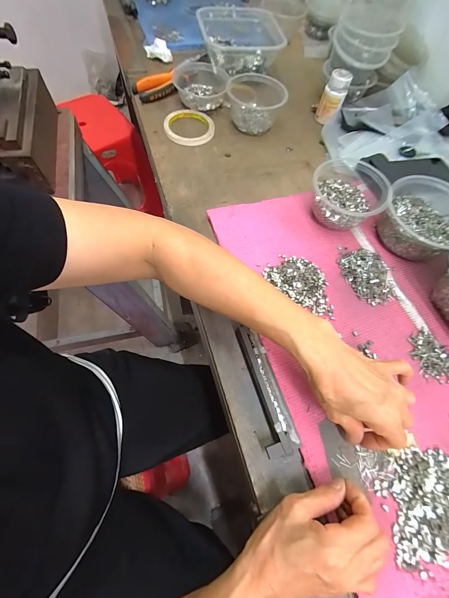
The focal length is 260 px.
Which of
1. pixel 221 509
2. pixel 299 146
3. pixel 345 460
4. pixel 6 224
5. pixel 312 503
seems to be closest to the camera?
pixel 6 224

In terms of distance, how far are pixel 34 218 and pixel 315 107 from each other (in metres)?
0.615

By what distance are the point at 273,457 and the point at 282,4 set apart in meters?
1.033

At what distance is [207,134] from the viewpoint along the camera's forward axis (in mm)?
508

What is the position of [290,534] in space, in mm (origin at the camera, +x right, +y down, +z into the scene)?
(57, 202, 224)

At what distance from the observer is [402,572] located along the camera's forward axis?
0.842 ft

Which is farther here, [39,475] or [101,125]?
[101,125]

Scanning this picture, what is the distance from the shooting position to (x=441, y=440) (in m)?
0.311

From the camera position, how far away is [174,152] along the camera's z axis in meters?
0.493

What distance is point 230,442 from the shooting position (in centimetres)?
92.8

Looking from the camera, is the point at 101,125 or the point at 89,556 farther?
the point at 101,125

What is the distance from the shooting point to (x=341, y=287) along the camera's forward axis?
38.9 cm

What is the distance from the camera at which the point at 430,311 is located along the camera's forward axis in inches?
15.14

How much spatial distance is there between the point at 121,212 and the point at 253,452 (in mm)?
297

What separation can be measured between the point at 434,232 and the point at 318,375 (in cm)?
34.3

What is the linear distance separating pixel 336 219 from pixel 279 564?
411 millimetres

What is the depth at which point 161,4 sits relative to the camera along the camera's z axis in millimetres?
700

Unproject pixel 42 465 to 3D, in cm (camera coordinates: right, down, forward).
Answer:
(-16.9, 15.5, 24.3)

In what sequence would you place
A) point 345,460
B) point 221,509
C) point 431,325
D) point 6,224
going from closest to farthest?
1. point 6,224
2. point 345,460
3. point 431,325
4. point 221,509

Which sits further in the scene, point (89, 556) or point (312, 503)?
point (89, 556)

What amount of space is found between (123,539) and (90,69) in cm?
176.3

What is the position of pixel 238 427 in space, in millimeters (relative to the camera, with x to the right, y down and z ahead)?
(16, 152, 310)

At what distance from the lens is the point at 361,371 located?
244 millimetres
